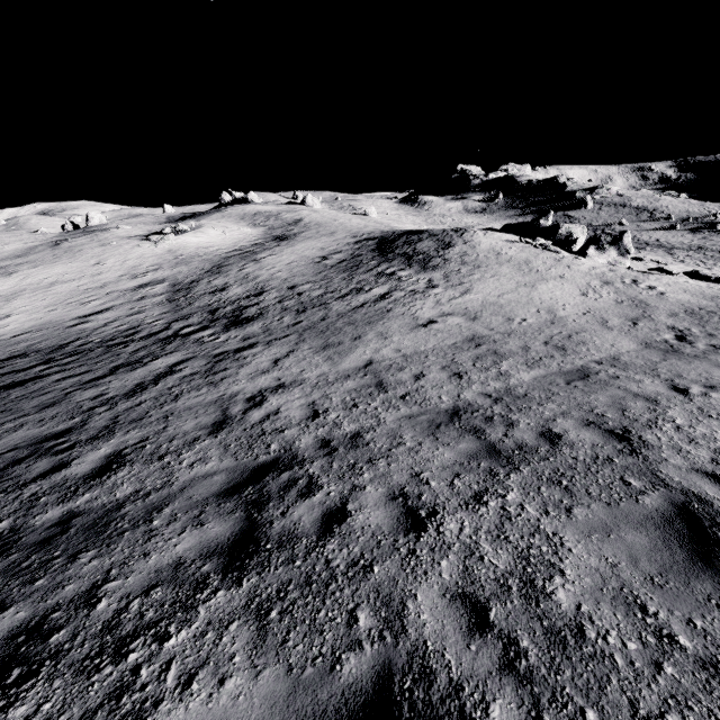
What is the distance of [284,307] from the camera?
19438 millimetres

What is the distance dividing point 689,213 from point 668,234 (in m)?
18.2

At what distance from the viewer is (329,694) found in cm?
273

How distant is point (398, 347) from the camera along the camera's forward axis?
12469 millimetres

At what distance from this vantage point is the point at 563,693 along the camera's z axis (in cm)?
261

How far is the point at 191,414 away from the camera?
8.79 m

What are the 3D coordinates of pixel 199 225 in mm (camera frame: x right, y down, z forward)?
(-19956, -16735, 44812)

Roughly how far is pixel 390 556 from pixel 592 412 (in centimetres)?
543

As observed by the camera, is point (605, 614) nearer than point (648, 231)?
Yes

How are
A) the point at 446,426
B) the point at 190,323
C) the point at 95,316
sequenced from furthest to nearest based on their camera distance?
the point at 95,316
the point at 190,323
the point at 446,426

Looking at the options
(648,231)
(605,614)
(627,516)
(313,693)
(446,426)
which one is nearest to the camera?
(313,693)

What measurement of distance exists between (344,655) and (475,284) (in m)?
19.1

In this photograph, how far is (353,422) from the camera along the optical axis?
7.80 m

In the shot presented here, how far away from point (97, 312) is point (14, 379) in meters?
10.2

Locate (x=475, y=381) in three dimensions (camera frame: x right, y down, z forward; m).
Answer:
(3.02, 0.57, 9.42)

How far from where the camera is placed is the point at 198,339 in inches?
619

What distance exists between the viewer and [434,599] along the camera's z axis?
344cm

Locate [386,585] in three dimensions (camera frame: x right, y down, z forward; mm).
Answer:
(267, 2279, 3637)

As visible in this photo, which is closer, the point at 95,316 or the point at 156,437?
the point at 156,437

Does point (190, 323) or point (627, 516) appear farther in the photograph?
point (190, 323)

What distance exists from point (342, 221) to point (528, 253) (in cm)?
3514

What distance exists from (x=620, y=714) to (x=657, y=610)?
3.71 feet

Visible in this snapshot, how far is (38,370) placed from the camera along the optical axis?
539 inches
